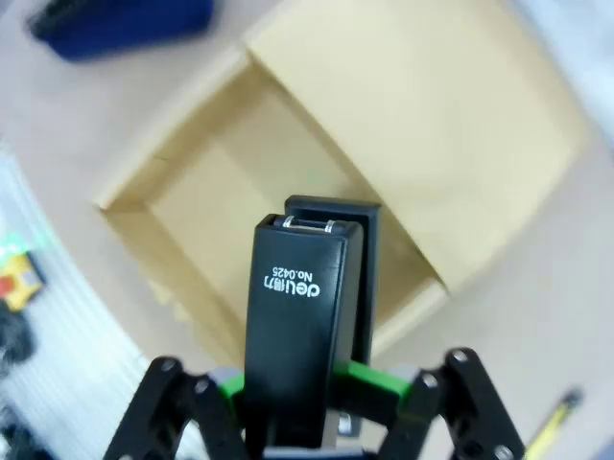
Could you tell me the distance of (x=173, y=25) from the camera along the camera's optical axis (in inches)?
11.10

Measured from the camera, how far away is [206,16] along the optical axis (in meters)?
0.280

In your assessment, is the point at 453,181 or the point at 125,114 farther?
the point at 125,114

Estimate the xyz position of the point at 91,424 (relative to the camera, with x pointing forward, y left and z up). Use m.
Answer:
(0.537, 0.439, -0.381)

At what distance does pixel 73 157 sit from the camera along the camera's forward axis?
337 millimetres

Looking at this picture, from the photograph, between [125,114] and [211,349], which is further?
[125,114]

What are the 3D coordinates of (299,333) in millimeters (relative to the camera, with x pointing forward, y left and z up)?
(98, 2, -28)

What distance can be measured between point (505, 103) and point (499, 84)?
0.016m

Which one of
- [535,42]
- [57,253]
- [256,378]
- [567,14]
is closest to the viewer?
[256,378]

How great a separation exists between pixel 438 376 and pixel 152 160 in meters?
0.257

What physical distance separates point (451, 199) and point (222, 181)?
0.212 meters

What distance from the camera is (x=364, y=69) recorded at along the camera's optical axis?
9.12 inches

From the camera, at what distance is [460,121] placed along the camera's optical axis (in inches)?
9.23

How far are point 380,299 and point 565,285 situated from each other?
0.745ft

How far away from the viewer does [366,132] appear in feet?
0.777

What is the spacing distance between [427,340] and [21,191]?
700 mm

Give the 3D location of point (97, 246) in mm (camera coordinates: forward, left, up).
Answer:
(349, 241, -11)

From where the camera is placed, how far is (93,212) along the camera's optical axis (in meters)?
0.344

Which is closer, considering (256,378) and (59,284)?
(256,378)

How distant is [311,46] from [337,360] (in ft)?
0.722

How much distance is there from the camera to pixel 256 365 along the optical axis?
4.05 inches

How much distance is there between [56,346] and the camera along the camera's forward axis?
1.700ft

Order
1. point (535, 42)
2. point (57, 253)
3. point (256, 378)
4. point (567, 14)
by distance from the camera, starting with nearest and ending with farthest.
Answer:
point (256, 378) < point (535, 42) < point (567, 14) < point (57, 253)
